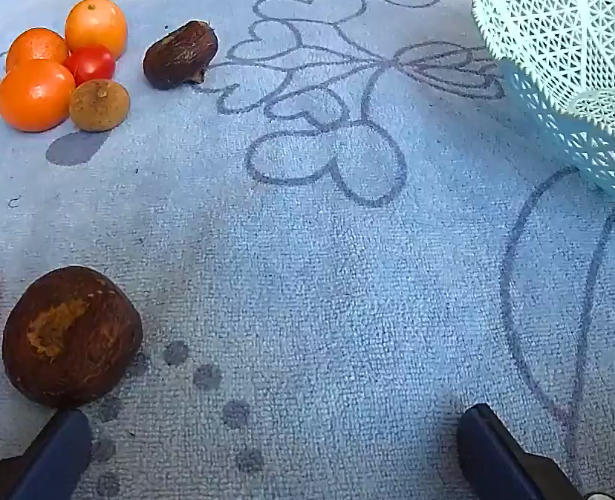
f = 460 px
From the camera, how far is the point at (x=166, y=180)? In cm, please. 16.5cm
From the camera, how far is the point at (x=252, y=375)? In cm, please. 11.6cm
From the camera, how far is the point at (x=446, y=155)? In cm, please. 17.6cm
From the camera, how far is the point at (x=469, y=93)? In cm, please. 21.1cm
